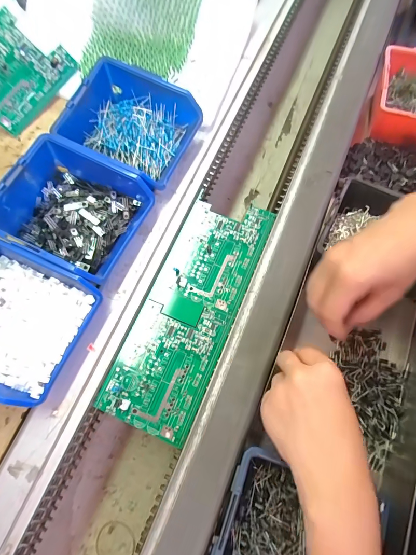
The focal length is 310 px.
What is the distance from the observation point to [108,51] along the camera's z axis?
1.395 ft

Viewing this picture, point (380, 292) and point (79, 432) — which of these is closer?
point (380, 292)

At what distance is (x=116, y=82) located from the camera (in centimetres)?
36.9

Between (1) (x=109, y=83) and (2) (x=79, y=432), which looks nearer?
(2) (x=79, y=432)

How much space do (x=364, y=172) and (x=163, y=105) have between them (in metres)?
0.285

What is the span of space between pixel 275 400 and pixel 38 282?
0.245 metres

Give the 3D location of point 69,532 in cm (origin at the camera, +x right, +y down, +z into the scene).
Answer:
(-15.9, 29.3, 35.0)

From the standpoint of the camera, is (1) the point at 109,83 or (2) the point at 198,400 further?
(1) the point at 109,83

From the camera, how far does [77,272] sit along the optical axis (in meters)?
0.283

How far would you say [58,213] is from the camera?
1.069 feet

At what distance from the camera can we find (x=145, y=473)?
1.213 feet

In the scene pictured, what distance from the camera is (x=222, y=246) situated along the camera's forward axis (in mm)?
350

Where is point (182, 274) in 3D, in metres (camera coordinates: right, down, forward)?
(-0.028, -0.004, 0.339)

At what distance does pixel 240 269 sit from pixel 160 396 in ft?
0.513

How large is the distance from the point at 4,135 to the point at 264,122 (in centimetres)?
39.3

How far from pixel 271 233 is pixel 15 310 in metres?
0.274

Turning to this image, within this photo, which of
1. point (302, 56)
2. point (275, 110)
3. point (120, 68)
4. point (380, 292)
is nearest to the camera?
point (380, 292)

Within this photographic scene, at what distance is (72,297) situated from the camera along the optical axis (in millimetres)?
301

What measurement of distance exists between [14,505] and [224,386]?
20.9cm

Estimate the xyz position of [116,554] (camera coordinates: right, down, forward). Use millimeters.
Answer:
(-103, 314, 346)

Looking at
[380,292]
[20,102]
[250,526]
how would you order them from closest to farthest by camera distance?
[380,292]
[250,526]
[20,102]

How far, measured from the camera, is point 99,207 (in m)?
0.334

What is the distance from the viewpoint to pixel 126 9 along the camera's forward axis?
412mm
